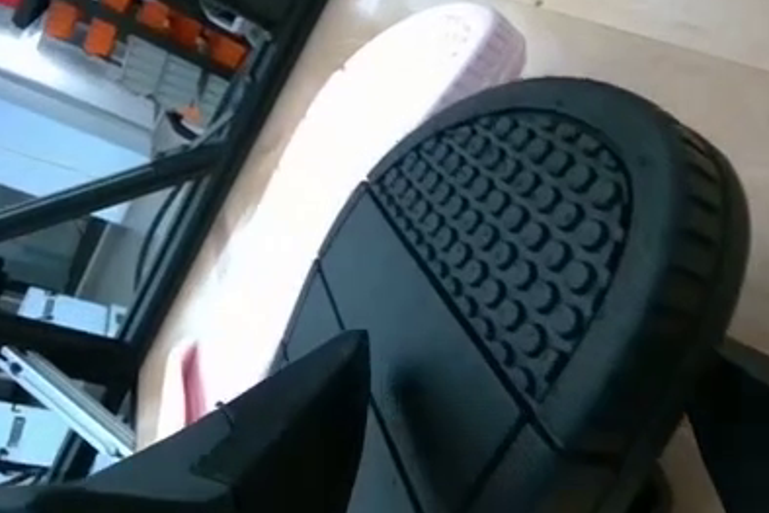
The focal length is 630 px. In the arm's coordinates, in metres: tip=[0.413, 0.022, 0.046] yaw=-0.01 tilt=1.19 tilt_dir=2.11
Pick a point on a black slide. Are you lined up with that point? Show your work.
Black slide: at (531, 260)
Spot straight below the gripper: (523, 353)
Error right in the image ≈ 0.015 m
Error up in the image ≈ 0.008 m
Image right, in the arm's axes = (cos(yaw), sin(yaw)) = (cos(-0.01), sin(-0.01)) = (1.000, -0.010)
Image up, in the arm's axes = (-sin(yaw), cos(yaw)) = (0.010, 1.000)
Move = error right * image right + error up * image up = 0.015 * (1.000, -0.010) + 0.008 * (0.010, 1.000) = (0.015, 0.008) m
New position = tip + move = (0.413, 0.022) + (0.015, 0.008) = (0.428, 0.030) m
Length of the move = sqrt(0.015^2 + 0.008^2) = 0.017 m
Lined up (within 0.02 m)? 0.017 < 0.02, so yes
